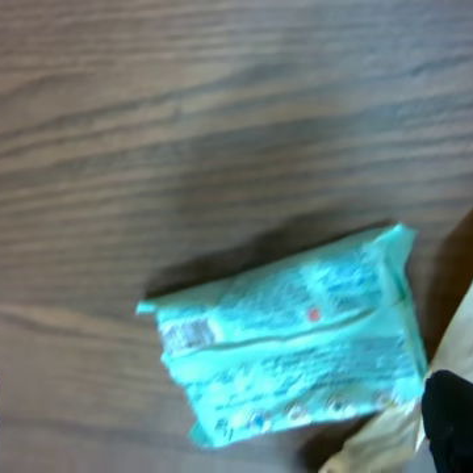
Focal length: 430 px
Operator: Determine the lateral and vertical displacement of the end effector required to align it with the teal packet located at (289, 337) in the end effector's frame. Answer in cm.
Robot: The gripper should go 3.0 cm right and 4.4 cm down.
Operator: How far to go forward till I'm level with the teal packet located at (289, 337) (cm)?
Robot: Roughly 7.6 cm ahead of the tips.
